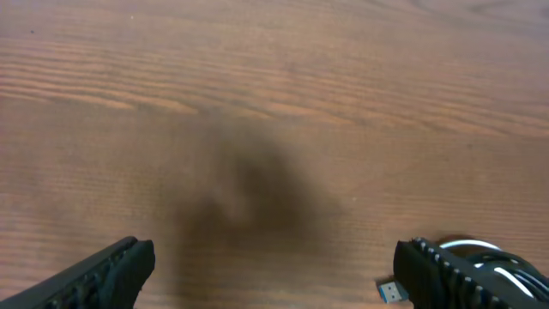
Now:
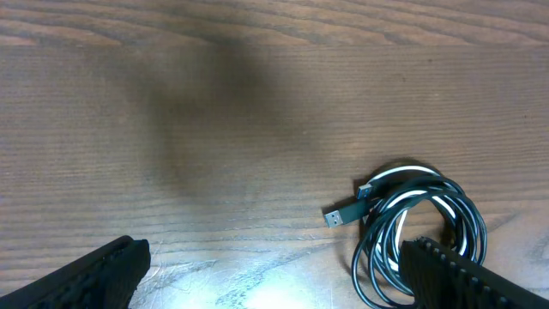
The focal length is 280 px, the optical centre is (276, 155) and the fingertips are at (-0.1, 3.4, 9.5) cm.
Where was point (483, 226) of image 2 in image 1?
out of view
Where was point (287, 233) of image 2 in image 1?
[338, 305]
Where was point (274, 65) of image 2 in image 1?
[325, 139]
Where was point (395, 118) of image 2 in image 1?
[444, 195]
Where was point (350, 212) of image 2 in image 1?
[404, 291]
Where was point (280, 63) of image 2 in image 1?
[330, 137]
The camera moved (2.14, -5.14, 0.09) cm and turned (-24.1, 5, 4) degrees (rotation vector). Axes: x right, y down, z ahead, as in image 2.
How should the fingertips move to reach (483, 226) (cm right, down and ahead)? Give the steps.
In image 1: out of view, so can't triangulate
Depth ≈ 24.5 cm
Right of the camera ≈ 18.4 cm
Down from the camera ≈ 6.3 cm
From the fingertips = (right, down, depth) − fingertips = (18.4, 6.3, 24.5) − (-0.1, 3.4, 9.5) = (18.5, 2.9, 15.0) cm
If I closed now, would that point be between the fingertips? no
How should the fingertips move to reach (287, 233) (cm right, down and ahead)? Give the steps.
In image 1: (338, 305)
Lens distortion: small
With the camera's turn undone = (338, 305) rotated by (24.1, -5, -4) degrees = (312, 171)
Parallax in y = 171 − 233 = -62 px
Pixels from centre = 171 − 155 = 16 px
Depth = (focal length × move down − pixels from centre × move ahead) / parallax = (280 × (-5.14) − 16 × 0.09) / (-62) = (-1439.2 − 1.44) / (-62) = -1440.64 / (-62) = 23.2 cm
Right of the camera ≈ 1.0 cm
Down from the camera ≈ 6.6 cm
From the fingertips = (right, down, depth) − fingertips = (1.0, 6.6, 23.2) − (-0.1, 3.4, 9.5) = (1.1, 3.2, 13.7) cm
If I closed now, would that point be between the fingertips? no
